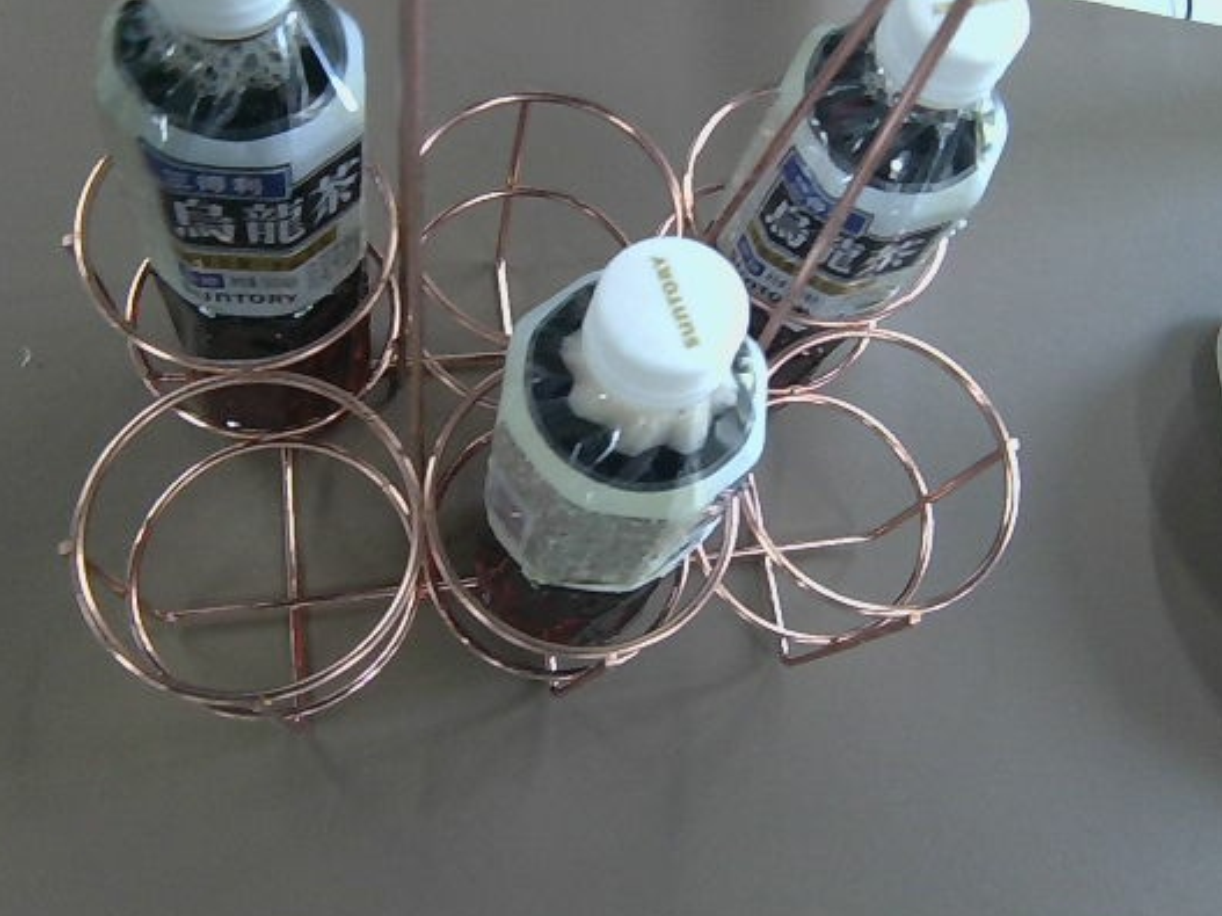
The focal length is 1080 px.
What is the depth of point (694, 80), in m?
0.486
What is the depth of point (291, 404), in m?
0.368
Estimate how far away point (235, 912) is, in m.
0.348
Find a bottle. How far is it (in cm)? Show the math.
Position in the image: (230, 66)
Edge pixels: (103, 116), (363, 112)
Span in the image = √((363 - 103)² + (116 - 112)²) = 260 px
Actual span ≈ 5.7 cm
Depth = focal length · actual span / span in the image = 1080 · 5.7 / 260 = 23.7 cm
